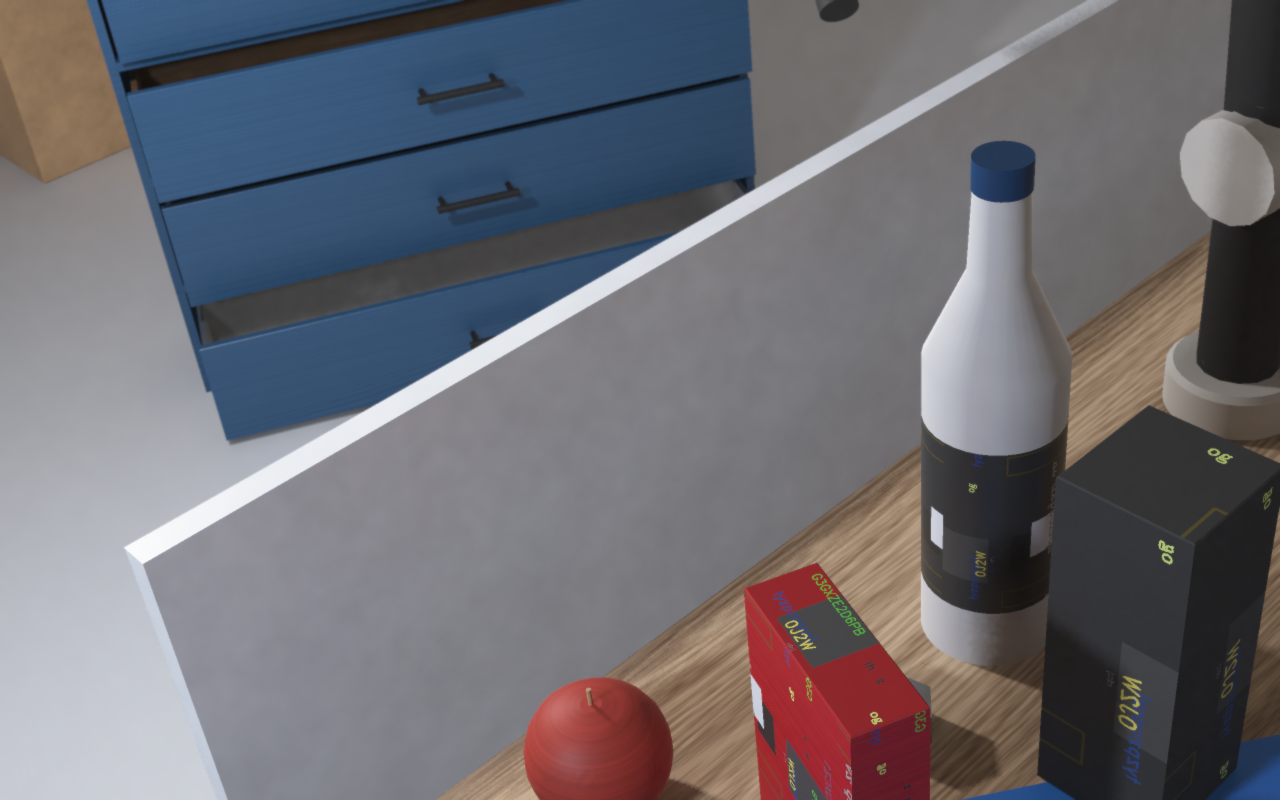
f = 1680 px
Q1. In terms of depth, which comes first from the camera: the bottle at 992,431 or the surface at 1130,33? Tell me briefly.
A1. Looks like the bottle at 992,431.

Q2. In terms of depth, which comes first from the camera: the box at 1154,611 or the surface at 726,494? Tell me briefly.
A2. Looks like the box at 1154,611.

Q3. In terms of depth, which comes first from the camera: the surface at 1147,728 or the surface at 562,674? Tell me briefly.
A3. Looks like the surface at 1147,728.

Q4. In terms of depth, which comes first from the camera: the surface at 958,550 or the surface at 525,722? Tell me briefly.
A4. Looks like the surface at 958,550.

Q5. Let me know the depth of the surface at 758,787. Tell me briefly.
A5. Maybe 88.6 cm.

